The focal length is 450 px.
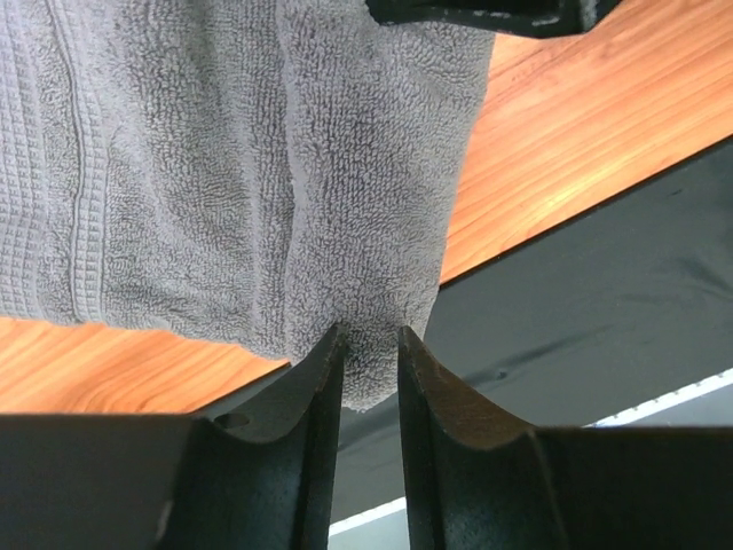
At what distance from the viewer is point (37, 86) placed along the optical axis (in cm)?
14.8

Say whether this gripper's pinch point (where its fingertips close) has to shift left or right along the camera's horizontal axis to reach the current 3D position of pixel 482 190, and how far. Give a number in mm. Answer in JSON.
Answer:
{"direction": "right", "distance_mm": 45}

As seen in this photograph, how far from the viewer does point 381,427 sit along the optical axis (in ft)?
0.80

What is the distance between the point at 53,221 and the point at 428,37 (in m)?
0.15

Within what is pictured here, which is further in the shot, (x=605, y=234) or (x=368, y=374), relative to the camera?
(x=605, y=234)

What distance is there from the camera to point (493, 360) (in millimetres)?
221

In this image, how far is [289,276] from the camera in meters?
0.15

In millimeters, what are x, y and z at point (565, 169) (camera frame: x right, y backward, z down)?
(76, -176, -43)

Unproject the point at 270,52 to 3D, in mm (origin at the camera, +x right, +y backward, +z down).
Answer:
(-32, -136, -69)

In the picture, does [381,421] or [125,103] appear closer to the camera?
[125,103]

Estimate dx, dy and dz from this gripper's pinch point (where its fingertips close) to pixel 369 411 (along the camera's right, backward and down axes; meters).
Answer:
(-0.001, -0.089, 0.051)

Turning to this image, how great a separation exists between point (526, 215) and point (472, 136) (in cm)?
4.1

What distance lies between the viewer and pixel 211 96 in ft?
0.47

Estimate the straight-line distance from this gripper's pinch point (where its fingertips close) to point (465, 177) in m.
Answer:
0.08

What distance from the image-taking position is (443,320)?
210 mm

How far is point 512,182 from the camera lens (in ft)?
0.59

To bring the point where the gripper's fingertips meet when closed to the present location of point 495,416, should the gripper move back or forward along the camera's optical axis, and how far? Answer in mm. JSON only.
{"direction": "back", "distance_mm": 70}

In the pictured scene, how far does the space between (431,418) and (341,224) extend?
7.4 centimetres

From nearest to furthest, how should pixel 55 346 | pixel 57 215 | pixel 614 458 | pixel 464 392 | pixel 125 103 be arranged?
pixel 614 458 < pixel 464 392 < pixel 125 103 < pixel 57 215 < pixel 55 346

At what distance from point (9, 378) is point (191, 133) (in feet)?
0.61

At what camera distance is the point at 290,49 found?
127 millimetres

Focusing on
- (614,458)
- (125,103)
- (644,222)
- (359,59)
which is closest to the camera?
(614,458)

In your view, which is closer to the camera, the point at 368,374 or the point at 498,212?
the point at 368,374

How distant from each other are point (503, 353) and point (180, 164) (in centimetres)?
16.4

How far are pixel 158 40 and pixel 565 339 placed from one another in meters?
0.20

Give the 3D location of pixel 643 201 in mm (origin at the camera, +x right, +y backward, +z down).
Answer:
(110, -181, -32)

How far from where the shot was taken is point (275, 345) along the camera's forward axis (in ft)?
0.56
